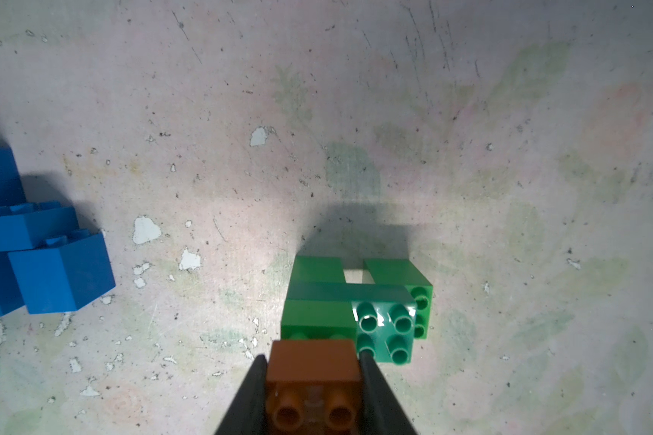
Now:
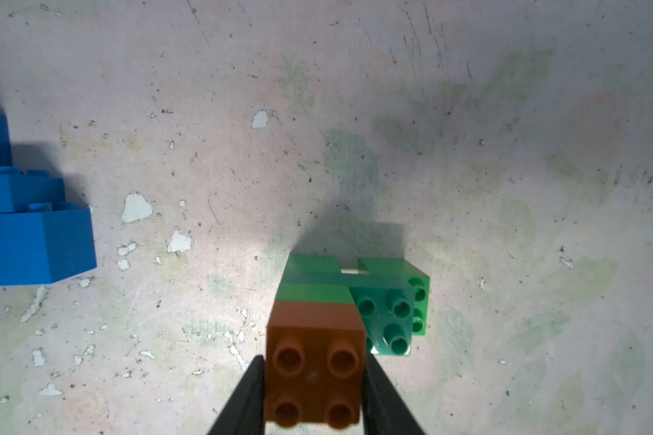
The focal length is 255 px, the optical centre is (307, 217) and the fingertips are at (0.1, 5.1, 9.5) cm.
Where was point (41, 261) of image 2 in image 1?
[65, 290]
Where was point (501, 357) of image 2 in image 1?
[503, 353]
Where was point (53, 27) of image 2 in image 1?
[42, 54]
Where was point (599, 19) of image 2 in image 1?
out of view
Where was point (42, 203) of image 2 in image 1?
[57, 237]
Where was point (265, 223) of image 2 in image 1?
[270, 238]
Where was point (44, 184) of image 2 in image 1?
[56, 215]
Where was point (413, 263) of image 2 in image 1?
[418, 269]
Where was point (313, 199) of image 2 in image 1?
[315, 213]
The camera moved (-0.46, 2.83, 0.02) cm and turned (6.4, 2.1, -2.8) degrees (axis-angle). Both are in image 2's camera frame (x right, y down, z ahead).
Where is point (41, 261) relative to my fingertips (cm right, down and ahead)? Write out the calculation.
Match in image 1: (65, 290)
Lens distortion: small
With the camera's turn undone = (65, 290) rotated by (-6.4, -2.1, 2.8) degrees = (32, 312)
Shift in y = 312 - 261 = 51 px
Pixels from centre = 312 - 217 = 95 px
Depth = (focal length * move down - pixels from centre * move ahead) / shift = (255 * 2.83 - 95 * 0.02) / 51 = (721.65 - 1.9) / 51 = 719.75 / 51 = 14.1 cm
Right of the camera ~ -14.8 cm
Down from the camera ~ 2.2 cm
From the fingertips = (right, down, depth) - fingertips = (-14.8, 2.2, 14.1) - (0.1, 5.1, 9.5) = (-14.9, -2.9, 4.6) cm
Between the fingers? no
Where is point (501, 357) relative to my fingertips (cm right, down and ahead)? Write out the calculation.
Match in image 1: (503, 353)
Lens distortion: small
With the camera's turn undone = (503, 353) rotated by (-6.4, -2.1, 2.8) degrees = (494, 397)
Shift in y = 397 - 357 = 40 px
Pixels from centre = 397 - 217 = 180 px
Depth = (focal length * move down - pixels from centre * move ahead) / shift = (255 * 2.83 - 180 * 0.02) / 40 = (721.65 - 3.6) / 40 = 718.05 / 40 = 18.0 cm
Right of the camera ~ 13.7 cm
Down from the camera ~ 9.2 cm
From the fingertips = (right, down, depth) - fingertips = (13.7, 9.2, 18.0) - (0.1, 5.1, 9.5) = (13.6, 4.1, 8.5) cm
Between the fingers? no
